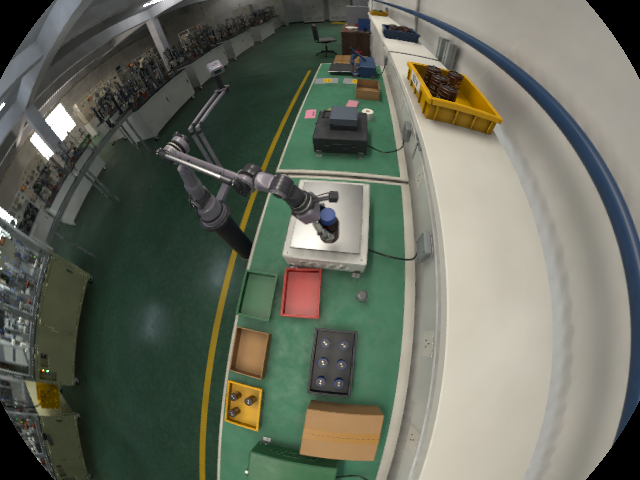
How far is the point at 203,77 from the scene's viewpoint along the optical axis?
12.132ft

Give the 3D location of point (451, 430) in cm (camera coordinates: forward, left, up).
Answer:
(11.8, -12.3, -17.8)

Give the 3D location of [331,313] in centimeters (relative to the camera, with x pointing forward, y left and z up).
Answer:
(81.2, -4.5, -28.8)

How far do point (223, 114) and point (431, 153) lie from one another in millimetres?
3859

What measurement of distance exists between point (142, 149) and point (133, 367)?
12.711ft

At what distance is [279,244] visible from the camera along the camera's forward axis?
958mm

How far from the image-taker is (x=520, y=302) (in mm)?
160

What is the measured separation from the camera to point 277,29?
23.562ft

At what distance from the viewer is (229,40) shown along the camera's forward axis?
4039 millimetres

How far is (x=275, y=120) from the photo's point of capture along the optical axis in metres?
2.702

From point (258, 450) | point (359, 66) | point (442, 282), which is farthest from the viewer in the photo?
point (359, 66)

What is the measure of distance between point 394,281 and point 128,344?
104.20 inches

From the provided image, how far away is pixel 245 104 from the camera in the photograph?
3.061 metres

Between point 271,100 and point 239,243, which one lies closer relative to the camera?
point 239,243

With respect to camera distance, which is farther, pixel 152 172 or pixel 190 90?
pixel 190 90

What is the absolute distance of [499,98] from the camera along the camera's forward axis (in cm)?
27.6

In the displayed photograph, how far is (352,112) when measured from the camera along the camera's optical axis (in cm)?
104.5

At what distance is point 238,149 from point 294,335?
248.9 centimetres

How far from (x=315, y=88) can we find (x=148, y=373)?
315.3 cm

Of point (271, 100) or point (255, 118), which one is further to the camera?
point (271, 100)

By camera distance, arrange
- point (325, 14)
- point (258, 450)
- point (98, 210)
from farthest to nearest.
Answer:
point (325, 14)
point (98, 210)
point (258, 450)

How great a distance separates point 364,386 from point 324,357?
0.648ft

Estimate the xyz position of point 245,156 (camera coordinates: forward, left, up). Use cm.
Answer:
(240.6, 91.4, 102.4)
